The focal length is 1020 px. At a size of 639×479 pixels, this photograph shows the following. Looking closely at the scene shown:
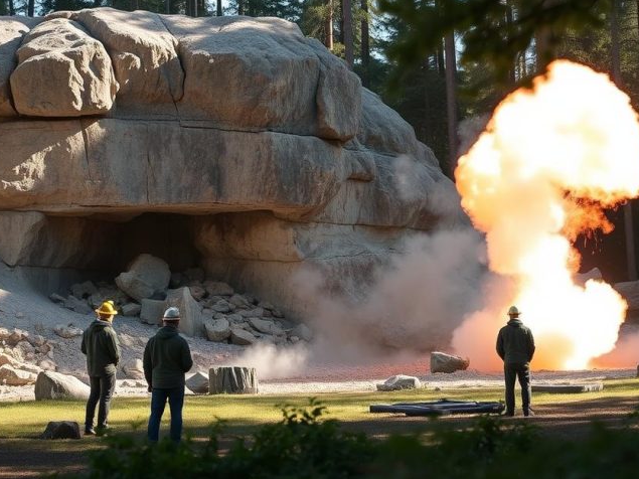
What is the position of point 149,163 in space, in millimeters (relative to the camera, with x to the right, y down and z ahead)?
(-5205, -2330, 31286)

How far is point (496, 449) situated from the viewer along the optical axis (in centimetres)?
753

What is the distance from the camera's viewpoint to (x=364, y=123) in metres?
37.9

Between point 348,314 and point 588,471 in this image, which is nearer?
point 588,471

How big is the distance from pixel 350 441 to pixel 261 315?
25959mm

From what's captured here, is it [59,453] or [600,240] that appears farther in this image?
[600,240]

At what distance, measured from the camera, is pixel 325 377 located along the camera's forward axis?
1120 inches

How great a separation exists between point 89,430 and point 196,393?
24.4 feet

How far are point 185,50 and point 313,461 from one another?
2608 cm

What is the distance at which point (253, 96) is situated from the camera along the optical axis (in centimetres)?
3149

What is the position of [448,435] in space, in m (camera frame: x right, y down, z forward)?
(0.60, 0.92, 4.75)

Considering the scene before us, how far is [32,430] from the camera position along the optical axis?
1635cm

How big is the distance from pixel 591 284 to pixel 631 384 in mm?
8712

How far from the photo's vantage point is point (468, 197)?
30.1 m

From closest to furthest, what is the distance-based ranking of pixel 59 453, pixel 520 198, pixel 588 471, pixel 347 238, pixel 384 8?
1. pixel 588 471
2. pixel 384 8
3. pixel 59 453
4. pixel 520 198
5. pixel 347 238

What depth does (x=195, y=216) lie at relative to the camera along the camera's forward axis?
36.9 m

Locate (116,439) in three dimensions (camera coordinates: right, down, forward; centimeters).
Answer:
(-146, 144, 741)

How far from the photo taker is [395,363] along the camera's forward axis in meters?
32.7

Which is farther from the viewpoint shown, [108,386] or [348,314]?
[348,314]

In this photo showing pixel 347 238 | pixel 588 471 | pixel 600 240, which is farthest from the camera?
pixel 600 240

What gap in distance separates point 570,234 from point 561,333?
15.6 ft

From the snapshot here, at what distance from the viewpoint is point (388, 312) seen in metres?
33.9

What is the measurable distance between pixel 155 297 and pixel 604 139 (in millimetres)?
14826
